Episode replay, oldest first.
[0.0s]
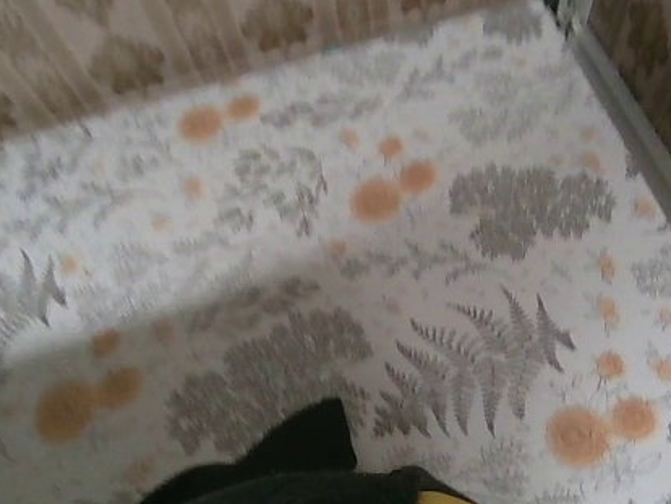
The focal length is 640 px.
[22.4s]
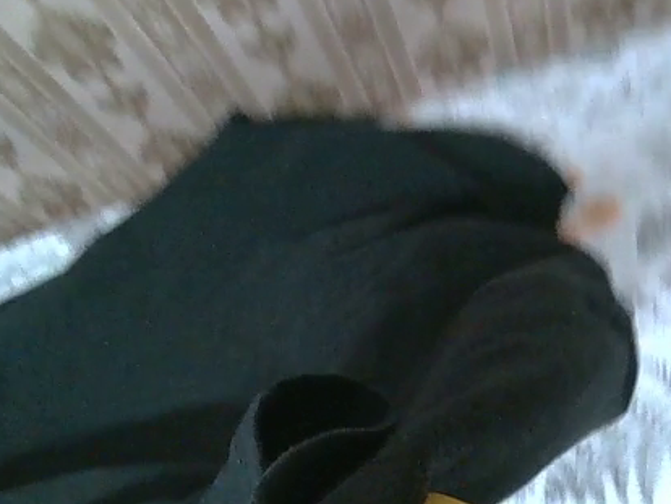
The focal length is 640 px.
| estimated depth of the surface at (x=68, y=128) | 60.2 cm |
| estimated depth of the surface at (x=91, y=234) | 65.9 cm |
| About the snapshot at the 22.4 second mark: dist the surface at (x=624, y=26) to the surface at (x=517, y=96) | 12.1 cm |
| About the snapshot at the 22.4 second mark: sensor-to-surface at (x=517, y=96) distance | 54.4 cm |
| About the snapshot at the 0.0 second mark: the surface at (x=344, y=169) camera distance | 53.8 cm |
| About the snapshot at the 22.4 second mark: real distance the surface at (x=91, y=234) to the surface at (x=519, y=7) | 45.9 cm |
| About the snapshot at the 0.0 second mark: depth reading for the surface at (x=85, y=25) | 55.6 cm |
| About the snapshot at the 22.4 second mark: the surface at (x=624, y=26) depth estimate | 55.1 cm |
